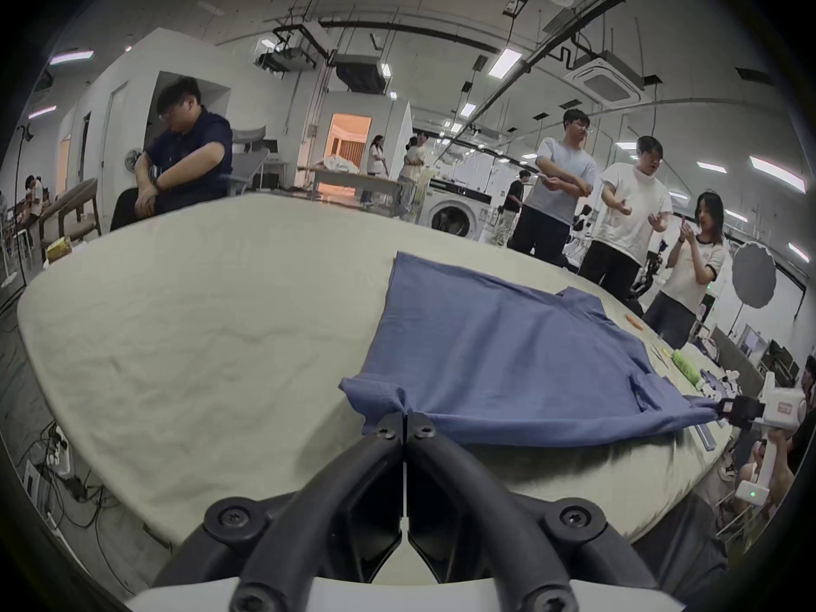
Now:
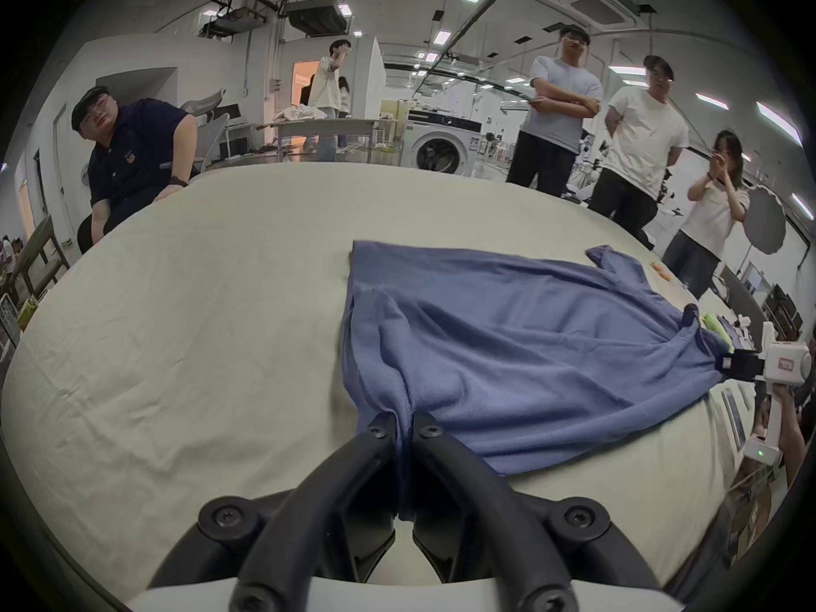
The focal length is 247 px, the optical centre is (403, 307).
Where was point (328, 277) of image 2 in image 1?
[370, 277]
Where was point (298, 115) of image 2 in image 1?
[336, 165]
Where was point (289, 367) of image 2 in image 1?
[347, 310]
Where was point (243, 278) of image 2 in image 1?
[312, 266]
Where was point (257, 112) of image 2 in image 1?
[293, 153]
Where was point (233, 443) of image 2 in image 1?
[308, 335]
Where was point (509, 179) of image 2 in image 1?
[509, 245]
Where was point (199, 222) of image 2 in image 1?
[267, 229]
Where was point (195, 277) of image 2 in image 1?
[273, 258]
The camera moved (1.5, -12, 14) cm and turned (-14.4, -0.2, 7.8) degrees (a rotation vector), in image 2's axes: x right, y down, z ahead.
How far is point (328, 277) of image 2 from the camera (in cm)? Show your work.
Same point in image 1: (370, 277)
Lens distortion: small
With the camera's turn undone = (370, 277) rotated by (14.4, 0.2, -7.8) degrees = (360, 216)
Shift in y = 216 - 277 = -61 px
Pixels from centre = 216 - 307 = -91 px
Depth = (focal length * move down - pixels from centre * move ahead) / shift = (247 * (-12) - (-91) * 14) / (-61) = (-2964 - (-1274)) / (-61) = -1690 / (-61) = 27.7 cm
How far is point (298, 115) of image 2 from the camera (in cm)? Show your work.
Same point in image 1: (336, 165)
Lens distortion: too large to triangulate
Estimated depth ~ 142.3 cm
